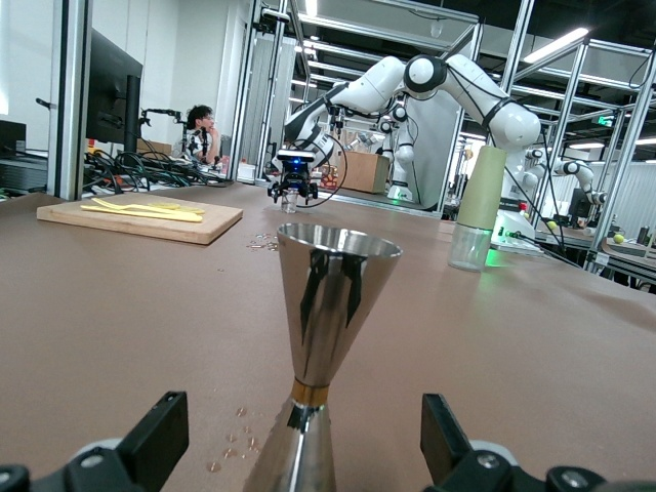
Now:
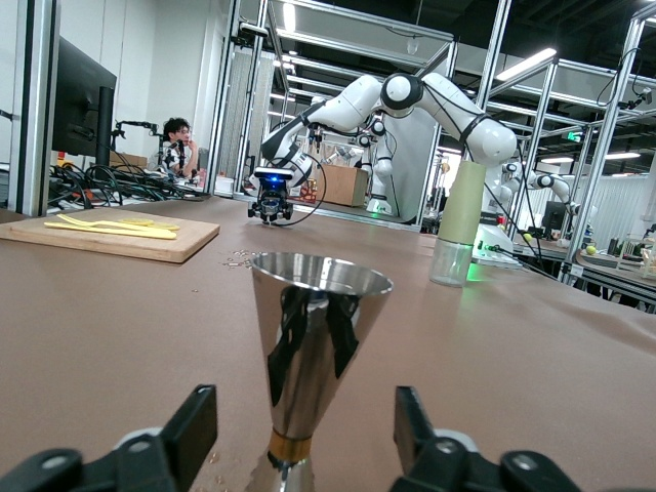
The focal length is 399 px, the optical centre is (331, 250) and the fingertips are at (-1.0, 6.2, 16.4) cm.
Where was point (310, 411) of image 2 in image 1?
[327, 359]
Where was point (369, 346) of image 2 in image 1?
[386, 324]
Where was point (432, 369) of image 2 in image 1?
[446, 347]
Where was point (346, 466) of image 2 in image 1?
[362, 425]
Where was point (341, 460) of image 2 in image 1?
[358, 419]
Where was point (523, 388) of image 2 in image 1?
[535, 367]
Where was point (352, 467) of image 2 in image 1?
[367, 426]
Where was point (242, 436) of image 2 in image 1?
[266, 395]
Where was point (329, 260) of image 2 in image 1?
[345, 232]
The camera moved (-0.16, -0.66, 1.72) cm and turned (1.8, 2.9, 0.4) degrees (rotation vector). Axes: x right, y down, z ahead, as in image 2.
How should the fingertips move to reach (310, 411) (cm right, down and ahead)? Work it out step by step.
Same point in image 1: (327, 359)
Lens distortion: small
Corrected for the turn = (327, 359) rotated by (-1.8, -2.9, -0.4) degrees = (307, 373)
Shift in y = 373 - 411 = -38 px
Pixels from centre = 373 - 250 = 123 px
Depth = (focal length * move down - pixels from centre * move ahead) / shift = (399 * (-0.66) - 123 * 1.72) / (-38) = (-263.34 - 211.56) / (-38) = -474.9 / (-38) = 12.5 cm
Right of the camera = (x - centre x) * depth / focal length = (310 - 331) * 12.5 / 399 = -0.7 cm
Down from the camera = (y - centre y) * depth / focal length = (411 - 250) * 12.5 / 399 = 5.0 cm
From the fingertips = (right, down, depth) - fingertips = (-0.7, 5.0, 12.5) - (-1.0, 6.2, 16.4) = (0.3, -1.2, -3.9) cm
Between the fingers? maybe
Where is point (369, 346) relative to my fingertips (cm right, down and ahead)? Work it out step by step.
Same point in image 1: (386, 324)
Lens distortion: small, but there's too little parallax to triangulate reliably
Estimated depth ≈ 37.9 cm
Right of the camera = (x - centre x) * depth / focal length = (369 - 331) * 37.9 / 399 = 3.6 cm
Down from the camera = (y - centre y) * depth / focal length = (346 - 250) * 37.9 / 399 = 9.1 cm
From the fingertips = (right, down, depth) - fingertips = (3.6, 9.1, 37.9) - (-1.0, 6.2, 16.4) = (4.6, 2.9, 21.5) cm
Between the fingers? no
